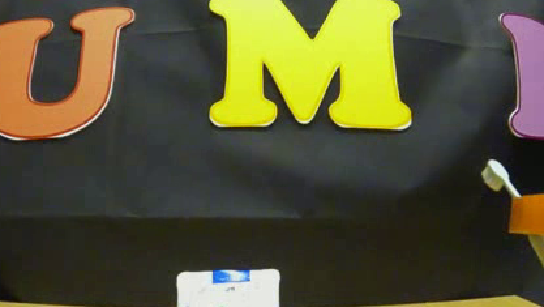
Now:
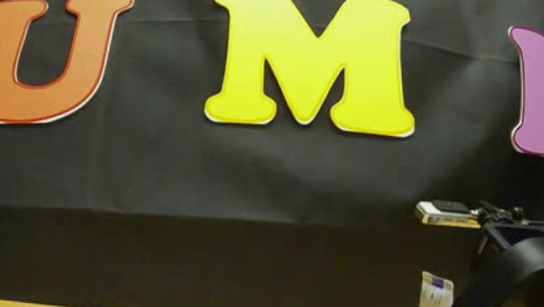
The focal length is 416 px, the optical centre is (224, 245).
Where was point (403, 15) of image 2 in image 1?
[394, 10]
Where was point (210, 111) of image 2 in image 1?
[215, 117]
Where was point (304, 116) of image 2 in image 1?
[304, 116]
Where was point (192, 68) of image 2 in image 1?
[195, 77]
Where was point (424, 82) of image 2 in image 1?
[419, 75]
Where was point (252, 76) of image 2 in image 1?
[252, 81]
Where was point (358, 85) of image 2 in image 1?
[354, 83]
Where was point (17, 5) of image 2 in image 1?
[24, 25]
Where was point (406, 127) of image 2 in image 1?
[403, 120]
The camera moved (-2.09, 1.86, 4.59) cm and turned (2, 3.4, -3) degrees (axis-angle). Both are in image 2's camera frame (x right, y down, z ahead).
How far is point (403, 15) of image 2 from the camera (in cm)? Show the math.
Match in image 1: (394, 10)
Lens distortion: too large to triangulate
Estimated depth ~ 60.0 cm
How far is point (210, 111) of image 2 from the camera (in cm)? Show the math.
Match in image 1: (215, 117)
Lens distortion: too large to triangulate
Estimated depth ~ 60.0 cm
